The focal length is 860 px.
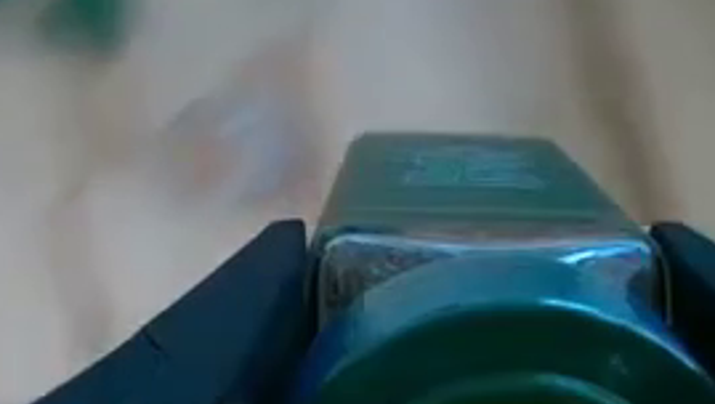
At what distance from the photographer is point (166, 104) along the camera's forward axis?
362mm

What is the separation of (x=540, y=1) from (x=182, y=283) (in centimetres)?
18.7

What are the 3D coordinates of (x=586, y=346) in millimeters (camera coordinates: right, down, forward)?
(17, 11, 66)

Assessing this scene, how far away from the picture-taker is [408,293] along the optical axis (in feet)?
0.24

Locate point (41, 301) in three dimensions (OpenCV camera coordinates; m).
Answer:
(-0.131, 0.040, 0.370)

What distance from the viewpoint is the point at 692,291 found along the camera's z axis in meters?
0.09

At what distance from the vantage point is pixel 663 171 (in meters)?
0.30

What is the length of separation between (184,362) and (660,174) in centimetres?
25.8

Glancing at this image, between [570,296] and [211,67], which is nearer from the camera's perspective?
[570,296]

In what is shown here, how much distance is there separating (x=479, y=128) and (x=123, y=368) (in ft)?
0.95

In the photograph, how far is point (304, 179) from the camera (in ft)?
1.17

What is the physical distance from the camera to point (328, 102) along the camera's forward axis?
1.163ft

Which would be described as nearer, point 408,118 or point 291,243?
point 291,243

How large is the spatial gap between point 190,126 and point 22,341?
4.46 inches

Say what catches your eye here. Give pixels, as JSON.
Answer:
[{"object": "glass shoulder", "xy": [338, 269]}]

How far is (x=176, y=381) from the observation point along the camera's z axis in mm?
68

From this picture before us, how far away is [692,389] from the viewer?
6.7 centimetres

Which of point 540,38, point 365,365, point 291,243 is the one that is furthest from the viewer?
point 540,38
